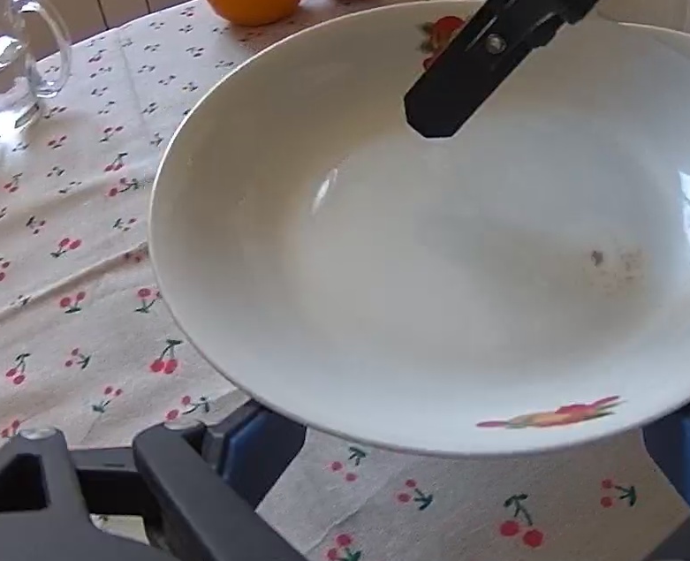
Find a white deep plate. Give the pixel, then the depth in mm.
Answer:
[485,256], 181 mm

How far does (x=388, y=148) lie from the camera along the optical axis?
0.693 ft

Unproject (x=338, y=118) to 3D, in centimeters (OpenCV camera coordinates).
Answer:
(-0.3, -5.3, 21.5)

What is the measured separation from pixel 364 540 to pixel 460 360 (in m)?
0.077

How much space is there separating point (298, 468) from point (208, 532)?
14.8 cm

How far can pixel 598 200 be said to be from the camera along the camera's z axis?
7.27 inches

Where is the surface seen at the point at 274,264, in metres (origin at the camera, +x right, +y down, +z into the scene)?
(-0.019, -0.004, 0.180)

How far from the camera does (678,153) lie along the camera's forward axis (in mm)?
175

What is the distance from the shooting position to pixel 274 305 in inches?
6.55

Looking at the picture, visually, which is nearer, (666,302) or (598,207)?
(666,302)

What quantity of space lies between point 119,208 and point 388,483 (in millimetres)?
209

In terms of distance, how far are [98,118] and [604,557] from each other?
381 millimetres

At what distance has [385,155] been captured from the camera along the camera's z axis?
210 millimetres

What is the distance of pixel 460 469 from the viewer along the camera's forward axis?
0.207 m

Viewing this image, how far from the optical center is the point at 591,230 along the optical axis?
179 mm

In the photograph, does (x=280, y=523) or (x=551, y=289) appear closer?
(x=551, y=289)

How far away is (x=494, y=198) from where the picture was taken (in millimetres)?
194

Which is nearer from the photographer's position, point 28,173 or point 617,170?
point 617,170
